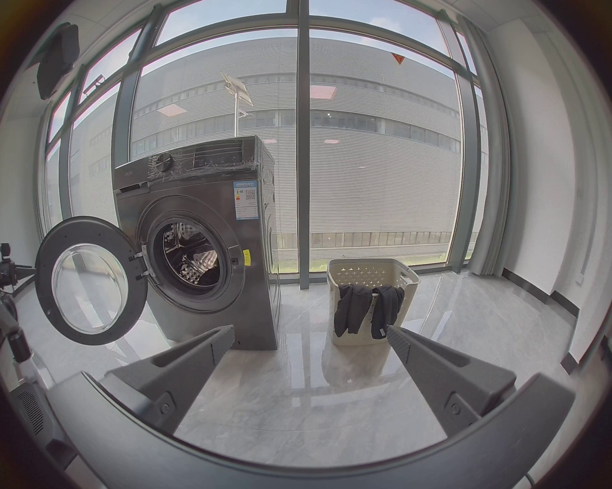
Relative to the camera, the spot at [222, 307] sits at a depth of 0.569 m.
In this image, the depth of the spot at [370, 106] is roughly 0.871 m.
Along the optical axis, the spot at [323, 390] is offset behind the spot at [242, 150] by 0.099 m.
